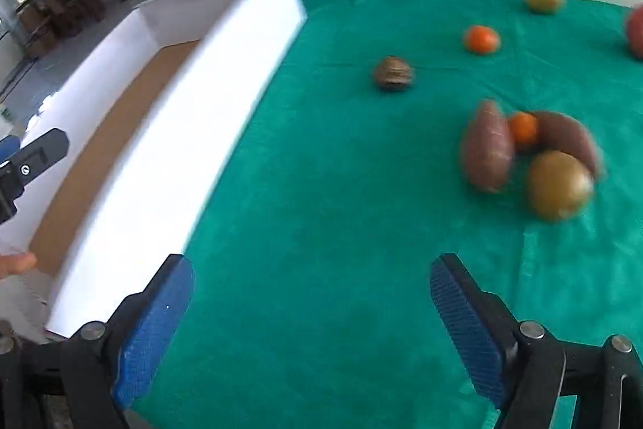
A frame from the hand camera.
### Once the picture is given a quarter turn to the right, is the brown fruit seen at (393,72) positioned higher or lower than the greenish fruit seen at (559,185)?
higher

### Pulling the greenish fruit seen at (559,185) toward the side edge of the photo it's closest to: right or left?
right

### In a depth map coloured red for near and blue for far, would the greenish fruit seen at (559,185) be redder than the brown fruit seen at (393,72)?
yes

### Suppose we store range-from-camera for the brown fruit seen at (393,72) and the greenish fruit seen at (559,185). Which gets the maximum of the two ranges, the greenish fruit seen at (559,185) or the brown fruit seen at (393,72)?
the brown fruit

